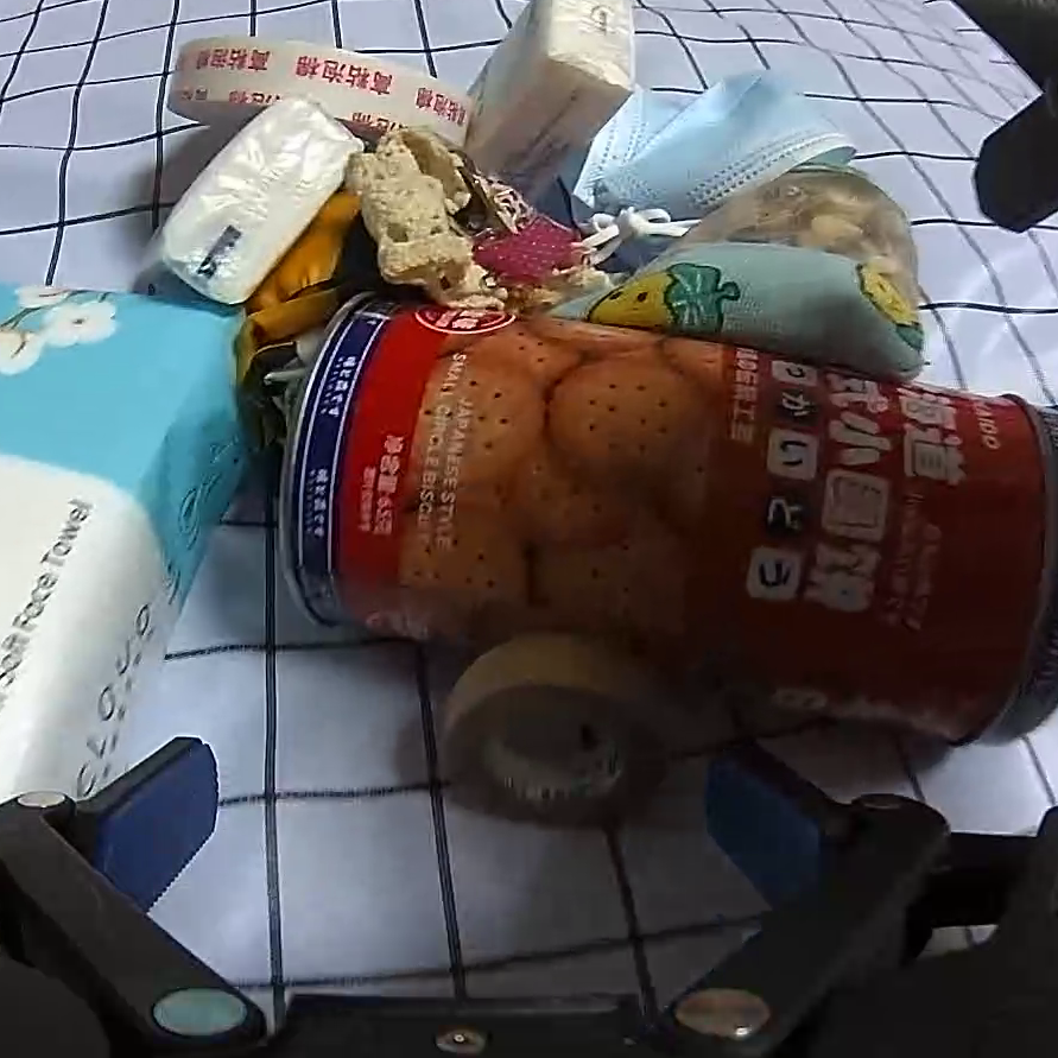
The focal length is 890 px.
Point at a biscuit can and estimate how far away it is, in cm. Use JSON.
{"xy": [684, 532], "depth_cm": 14.2}
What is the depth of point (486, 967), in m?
0.150
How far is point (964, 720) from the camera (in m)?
0.140
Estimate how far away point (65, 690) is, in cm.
13.9
